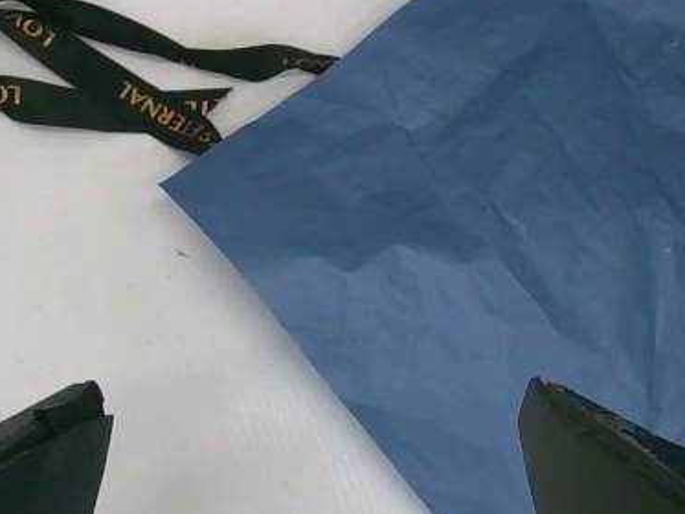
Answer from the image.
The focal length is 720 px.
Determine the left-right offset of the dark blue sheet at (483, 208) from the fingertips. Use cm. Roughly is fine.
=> Right by 9 cm
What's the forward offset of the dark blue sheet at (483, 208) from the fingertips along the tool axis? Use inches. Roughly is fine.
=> Approx. 8 in
